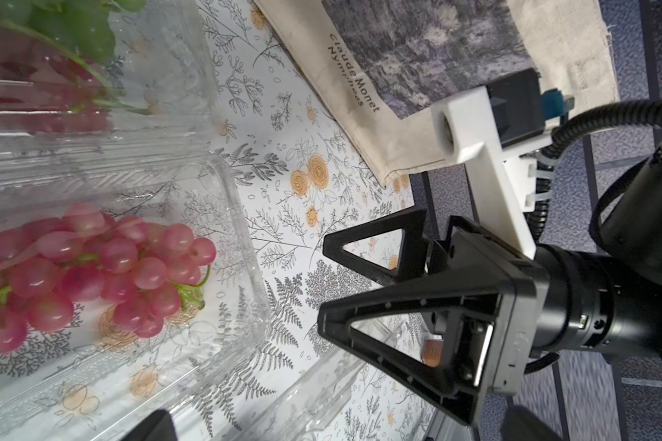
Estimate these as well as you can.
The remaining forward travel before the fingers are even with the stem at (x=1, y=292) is 0.063 m.
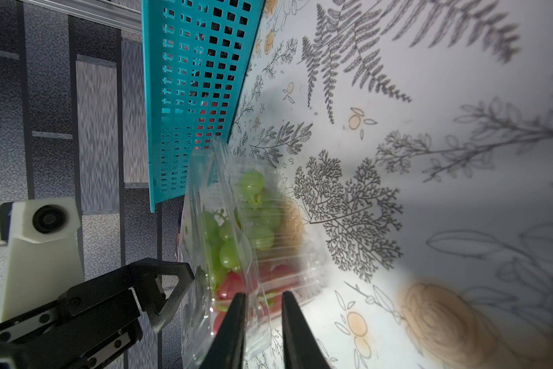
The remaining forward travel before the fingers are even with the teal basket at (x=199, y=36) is 0.174 m.
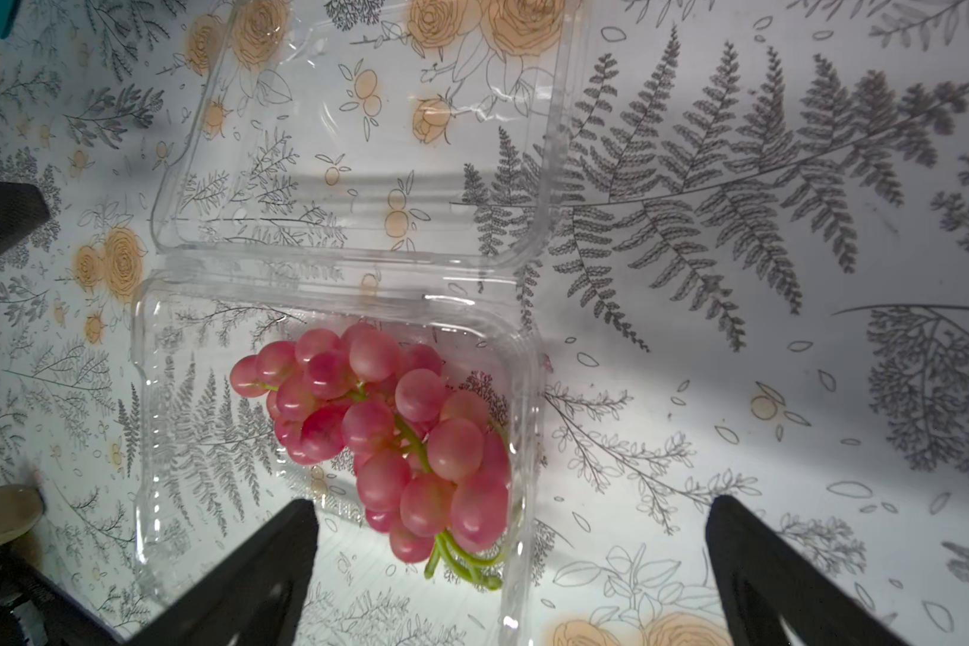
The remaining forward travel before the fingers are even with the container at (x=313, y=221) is 0.128 m.
